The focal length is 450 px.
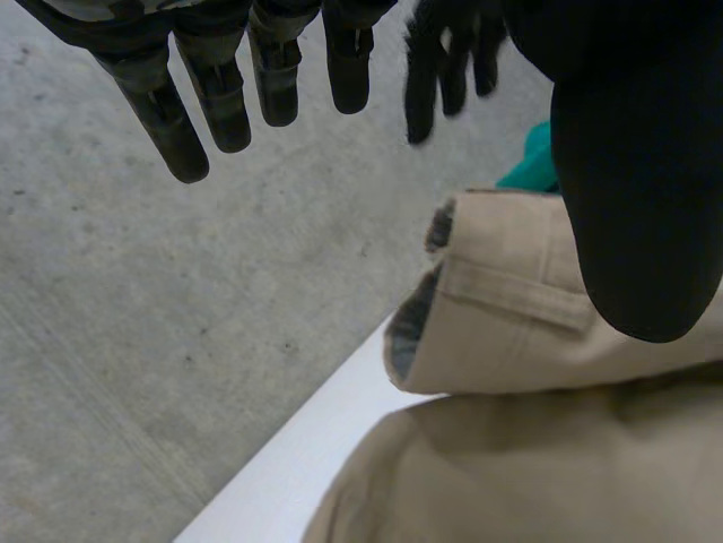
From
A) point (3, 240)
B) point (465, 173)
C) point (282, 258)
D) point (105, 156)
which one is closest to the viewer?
point (3, 240)

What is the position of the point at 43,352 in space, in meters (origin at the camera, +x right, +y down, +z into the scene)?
(-0.356, 0.086, 0.490)

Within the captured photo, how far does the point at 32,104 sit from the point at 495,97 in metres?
0.87

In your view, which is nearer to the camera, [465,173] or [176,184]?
[176,184]

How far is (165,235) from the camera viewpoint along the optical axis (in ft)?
1.91

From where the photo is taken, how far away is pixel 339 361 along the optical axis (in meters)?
0.67

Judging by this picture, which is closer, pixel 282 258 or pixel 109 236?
pixel 109 236

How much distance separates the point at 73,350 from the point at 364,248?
42.9cm

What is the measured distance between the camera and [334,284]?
697mm

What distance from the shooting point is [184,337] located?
569mm

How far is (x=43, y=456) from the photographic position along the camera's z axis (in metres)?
0.47

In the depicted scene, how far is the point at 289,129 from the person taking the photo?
0.71 m

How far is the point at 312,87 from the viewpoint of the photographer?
0.75 meters

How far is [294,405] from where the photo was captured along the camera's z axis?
0.62 metres

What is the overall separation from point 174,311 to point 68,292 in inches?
4.68

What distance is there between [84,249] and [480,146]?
759mm

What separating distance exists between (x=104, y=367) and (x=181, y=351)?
0.09 m

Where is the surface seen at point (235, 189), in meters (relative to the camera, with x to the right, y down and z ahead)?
(-0.185, -0.125, 0.645)

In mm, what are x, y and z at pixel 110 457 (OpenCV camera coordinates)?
(-288, 208, 502)

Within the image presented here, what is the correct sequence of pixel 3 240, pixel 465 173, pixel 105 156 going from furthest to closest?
pixel 465 173
pixel 105 156
pixel 3 240

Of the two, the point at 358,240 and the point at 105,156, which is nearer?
the point at 105,156

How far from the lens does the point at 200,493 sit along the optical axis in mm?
541

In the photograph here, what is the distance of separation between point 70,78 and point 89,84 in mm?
21
